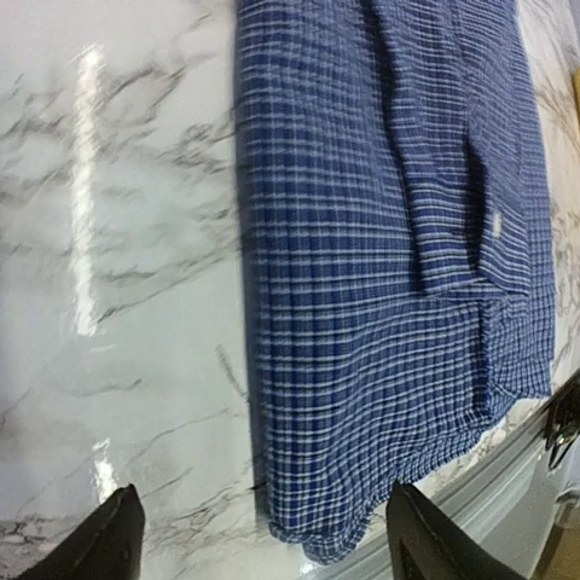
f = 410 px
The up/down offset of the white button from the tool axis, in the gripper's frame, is 0.050m up.
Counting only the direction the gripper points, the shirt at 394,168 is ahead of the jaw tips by 0.109m.
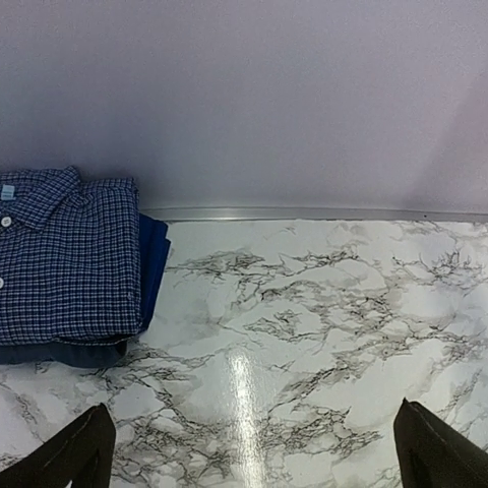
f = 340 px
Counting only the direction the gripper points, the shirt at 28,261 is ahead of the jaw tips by 0.207m.
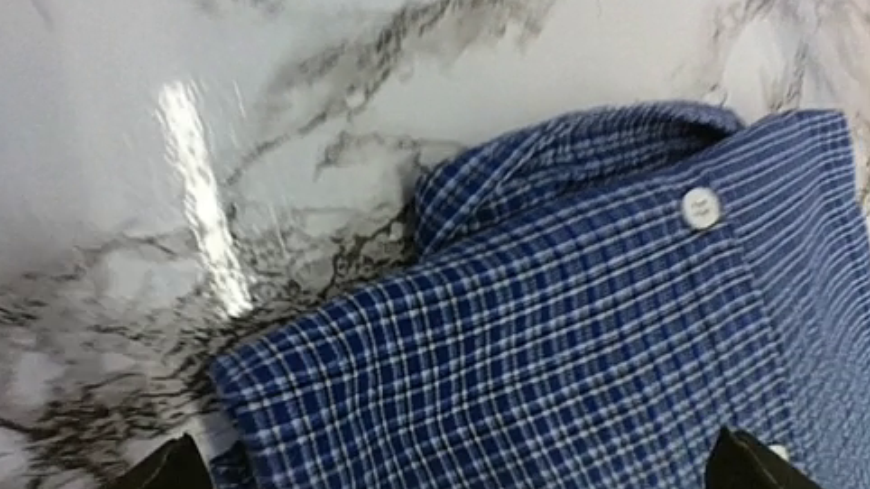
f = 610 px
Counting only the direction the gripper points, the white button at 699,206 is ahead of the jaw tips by 0.096m.
